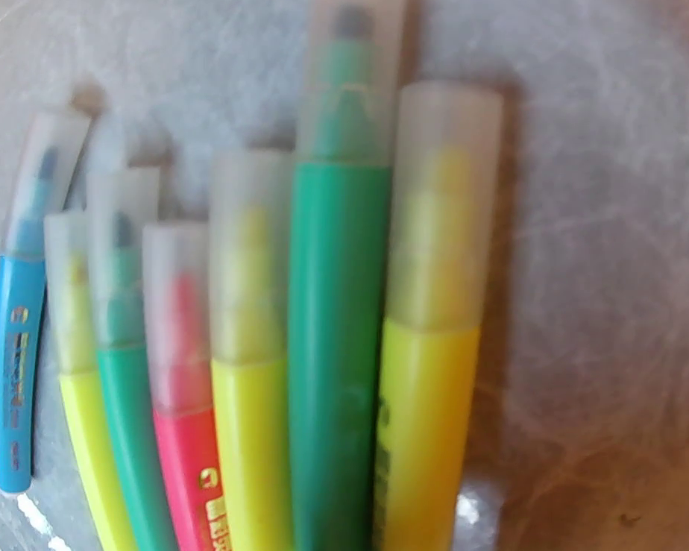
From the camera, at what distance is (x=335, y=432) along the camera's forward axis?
81 millimetres

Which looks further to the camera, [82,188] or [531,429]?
[82,188]

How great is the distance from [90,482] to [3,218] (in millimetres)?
80

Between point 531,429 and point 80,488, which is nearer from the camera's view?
point 531,429

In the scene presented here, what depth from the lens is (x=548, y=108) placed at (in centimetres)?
7.3

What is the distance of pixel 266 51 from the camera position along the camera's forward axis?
86mm

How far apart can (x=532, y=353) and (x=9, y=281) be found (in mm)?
120

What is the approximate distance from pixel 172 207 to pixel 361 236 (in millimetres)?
44

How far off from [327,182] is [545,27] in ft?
0.146

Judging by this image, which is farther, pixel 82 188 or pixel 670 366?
pixel 82 188

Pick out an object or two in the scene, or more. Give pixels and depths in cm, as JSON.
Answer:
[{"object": "translucent whitish pen caps", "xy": [450, 205], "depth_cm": 7.1}]

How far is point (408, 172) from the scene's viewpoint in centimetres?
7.3

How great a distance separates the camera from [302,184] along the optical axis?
0.075 meters

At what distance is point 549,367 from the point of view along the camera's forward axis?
8.0 centimetres

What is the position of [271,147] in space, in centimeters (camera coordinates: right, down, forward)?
(-1.3, -2.3, 8.9)

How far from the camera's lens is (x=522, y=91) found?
74mm

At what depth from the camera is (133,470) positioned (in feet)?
0.323

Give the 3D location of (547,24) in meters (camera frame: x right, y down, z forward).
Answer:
(0.032, -0.043, 0.070)
